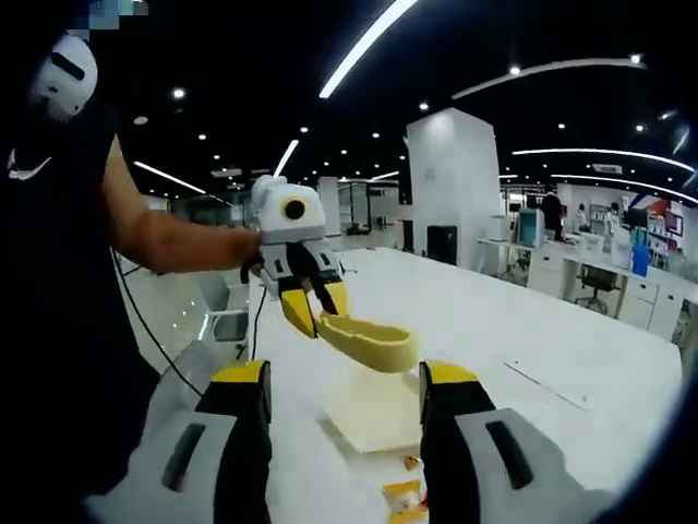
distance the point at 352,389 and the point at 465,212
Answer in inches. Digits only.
114.1
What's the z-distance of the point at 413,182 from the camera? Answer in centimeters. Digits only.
343.5
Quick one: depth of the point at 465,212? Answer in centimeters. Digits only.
269.2
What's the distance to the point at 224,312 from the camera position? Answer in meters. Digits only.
1.227
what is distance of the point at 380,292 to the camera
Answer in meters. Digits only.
1.004
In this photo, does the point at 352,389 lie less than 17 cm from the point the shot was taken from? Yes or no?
No
